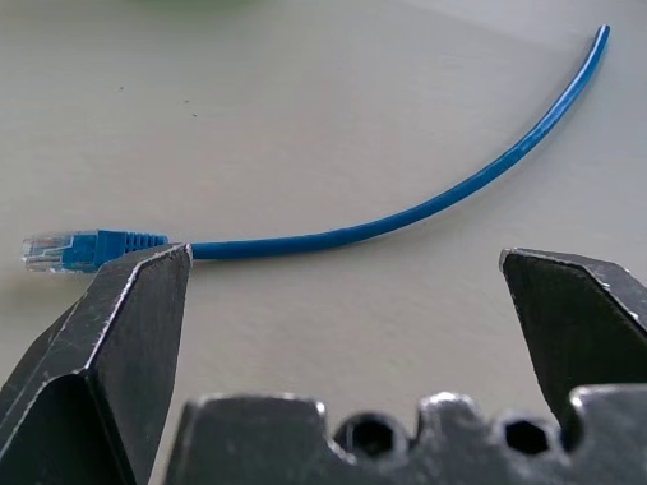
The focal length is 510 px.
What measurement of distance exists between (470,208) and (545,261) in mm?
73

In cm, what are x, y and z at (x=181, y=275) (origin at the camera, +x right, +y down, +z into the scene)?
(-2.8, 0.6, 9.8)

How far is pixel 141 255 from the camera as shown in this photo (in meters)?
0.083

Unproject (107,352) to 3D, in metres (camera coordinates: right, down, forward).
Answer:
(-0.026, 0.014, 0.061)

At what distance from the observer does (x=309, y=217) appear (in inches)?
6.20

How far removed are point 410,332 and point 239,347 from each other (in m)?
0.044

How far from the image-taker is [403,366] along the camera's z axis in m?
0.125

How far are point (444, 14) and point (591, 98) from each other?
0.078 m

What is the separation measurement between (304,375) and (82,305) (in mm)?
68

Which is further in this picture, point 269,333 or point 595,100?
point 595,100

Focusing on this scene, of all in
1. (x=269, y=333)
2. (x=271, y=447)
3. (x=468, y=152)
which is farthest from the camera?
(x=468, y=152)

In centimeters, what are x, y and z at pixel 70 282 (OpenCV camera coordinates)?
(-7.2, 1.1, 14.2)

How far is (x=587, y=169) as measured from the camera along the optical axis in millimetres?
165

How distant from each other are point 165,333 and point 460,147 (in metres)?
0.126

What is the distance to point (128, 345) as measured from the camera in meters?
0.067

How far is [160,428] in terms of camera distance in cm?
7.6

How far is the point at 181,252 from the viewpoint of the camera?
0.097 m

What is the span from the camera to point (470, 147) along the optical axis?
17.4 cm

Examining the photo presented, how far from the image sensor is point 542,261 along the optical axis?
0.285 feet

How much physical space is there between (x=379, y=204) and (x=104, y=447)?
114 millimetres

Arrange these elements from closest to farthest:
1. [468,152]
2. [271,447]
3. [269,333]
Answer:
[271,447], [269,333], [468,152]

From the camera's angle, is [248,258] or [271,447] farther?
[248,258]
